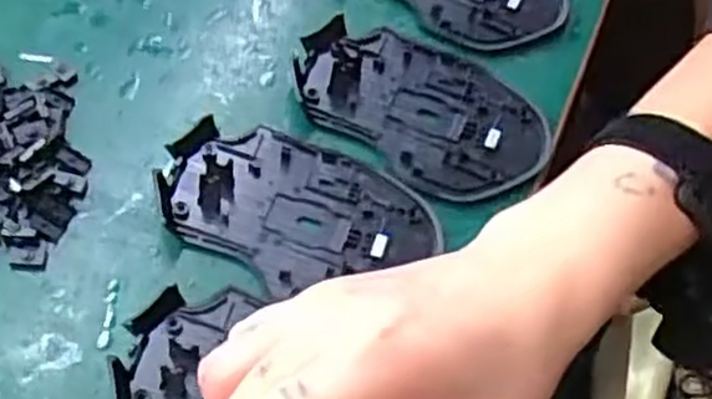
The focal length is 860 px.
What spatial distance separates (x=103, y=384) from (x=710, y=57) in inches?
10.68

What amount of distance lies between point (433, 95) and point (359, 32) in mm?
47

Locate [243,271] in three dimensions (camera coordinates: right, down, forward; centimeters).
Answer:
(-4.5, 2.9, 34.1)

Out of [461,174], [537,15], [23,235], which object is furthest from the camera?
[537,15]

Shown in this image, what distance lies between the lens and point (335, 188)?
36.6 centimetres

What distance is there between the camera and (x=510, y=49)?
420 millimetres

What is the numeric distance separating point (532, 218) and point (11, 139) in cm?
21.1

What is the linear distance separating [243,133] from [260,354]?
0.137 m

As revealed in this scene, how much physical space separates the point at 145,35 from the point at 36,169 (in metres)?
0.090

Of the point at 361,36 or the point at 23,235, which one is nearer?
the point at 23,235

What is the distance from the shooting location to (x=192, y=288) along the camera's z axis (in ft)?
1.093

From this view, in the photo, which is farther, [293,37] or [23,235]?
[293,37]

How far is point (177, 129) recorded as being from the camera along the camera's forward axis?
372mm

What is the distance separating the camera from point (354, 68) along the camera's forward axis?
1.307 feet

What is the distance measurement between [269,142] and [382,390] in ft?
0.520

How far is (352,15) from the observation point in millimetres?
414

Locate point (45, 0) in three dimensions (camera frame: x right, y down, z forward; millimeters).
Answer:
(-146, -94, 396)

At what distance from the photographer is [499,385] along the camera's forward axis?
0.859 feet

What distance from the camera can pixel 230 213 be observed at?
0.353m

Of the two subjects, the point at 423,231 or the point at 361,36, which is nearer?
the point at 423,231

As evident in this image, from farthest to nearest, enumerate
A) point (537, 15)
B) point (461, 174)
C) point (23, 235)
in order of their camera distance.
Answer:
point (537, 15) > point (461, 174) > point (23, 235)

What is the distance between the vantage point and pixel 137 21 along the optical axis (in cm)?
39.8

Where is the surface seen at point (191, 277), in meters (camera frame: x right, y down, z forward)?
(-0.065, 0.031, 0.336)
